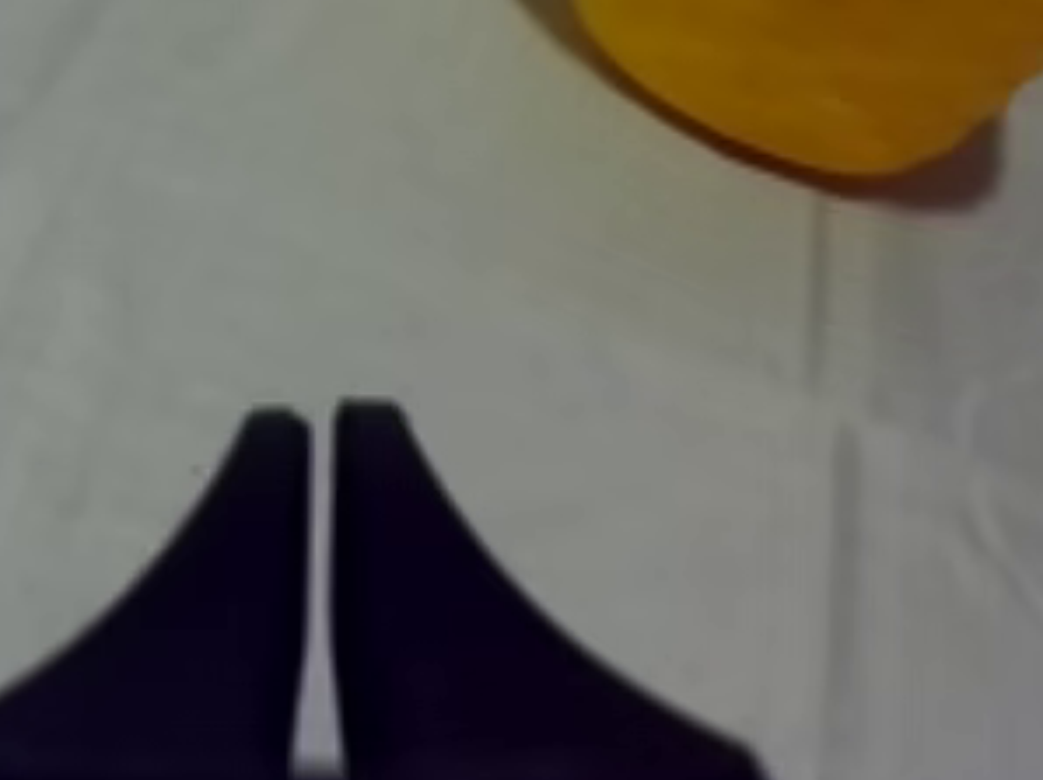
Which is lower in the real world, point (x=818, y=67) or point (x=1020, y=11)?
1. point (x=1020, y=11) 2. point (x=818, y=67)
2.
